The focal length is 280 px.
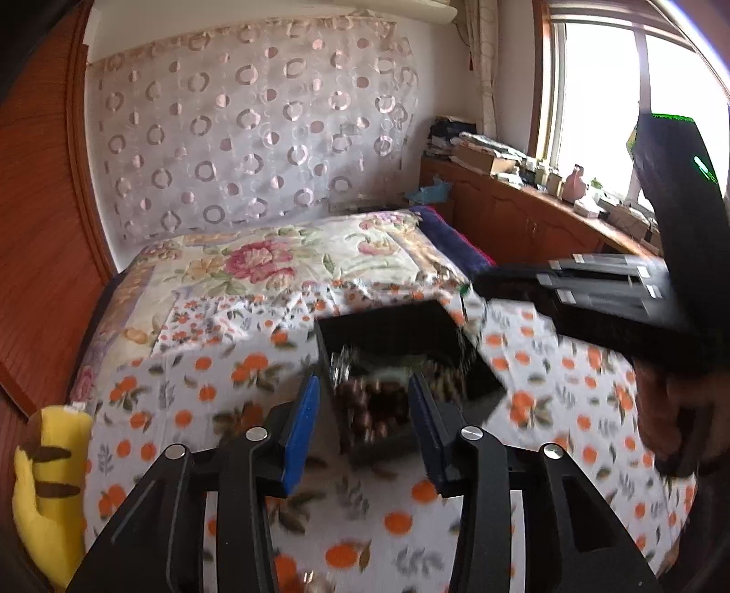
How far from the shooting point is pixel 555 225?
1.107m

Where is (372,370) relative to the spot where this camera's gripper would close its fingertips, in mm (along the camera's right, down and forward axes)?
(8, 24, 143)

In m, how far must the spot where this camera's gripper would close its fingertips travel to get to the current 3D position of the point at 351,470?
0.113

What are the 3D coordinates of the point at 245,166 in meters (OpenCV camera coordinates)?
(-0.790, -0.957, 1.566)

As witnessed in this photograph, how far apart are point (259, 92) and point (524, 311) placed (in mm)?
1893

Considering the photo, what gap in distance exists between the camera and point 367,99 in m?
1.537

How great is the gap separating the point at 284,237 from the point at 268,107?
3.503 ft

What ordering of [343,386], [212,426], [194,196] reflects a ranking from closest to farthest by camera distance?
[343,386] < [212,426] < [194,196]

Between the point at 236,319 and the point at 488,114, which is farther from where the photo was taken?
the point at 488,114

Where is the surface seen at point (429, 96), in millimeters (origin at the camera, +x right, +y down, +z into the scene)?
(494, -1631, 1640)

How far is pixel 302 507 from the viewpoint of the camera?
16.8cm

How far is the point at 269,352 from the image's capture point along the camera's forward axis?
289 mm

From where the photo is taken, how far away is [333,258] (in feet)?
3.295

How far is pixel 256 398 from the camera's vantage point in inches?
9.59

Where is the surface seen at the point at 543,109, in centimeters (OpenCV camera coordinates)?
(117.6, -132.7, 120.3)

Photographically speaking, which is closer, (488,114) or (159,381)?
(159,381)

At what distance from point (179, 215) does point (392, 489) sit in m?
2.055

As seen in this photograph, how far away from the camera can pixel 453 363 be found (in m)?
0.257

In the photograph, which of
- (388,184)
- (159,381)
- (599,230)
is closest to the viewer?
(159,381)

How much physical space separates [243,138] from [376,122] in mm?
919

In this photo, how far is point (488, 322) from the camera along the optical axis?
339 mm

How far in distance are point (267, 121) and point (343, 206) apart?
86.1 centimetres

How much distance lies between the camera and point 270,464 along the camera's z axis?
0.067m

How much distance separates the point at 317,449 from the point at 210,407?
4.49 inches

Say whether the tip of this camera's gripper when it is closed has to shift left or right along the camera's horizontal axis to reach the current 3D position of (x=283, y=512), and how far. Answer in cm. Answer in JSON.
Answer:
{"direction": "left", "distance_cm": 6.0}

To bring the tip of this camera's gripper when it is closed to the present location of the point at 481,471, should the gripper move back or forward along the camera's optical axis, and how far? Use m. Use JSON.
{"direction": "back", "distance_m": 0.072}
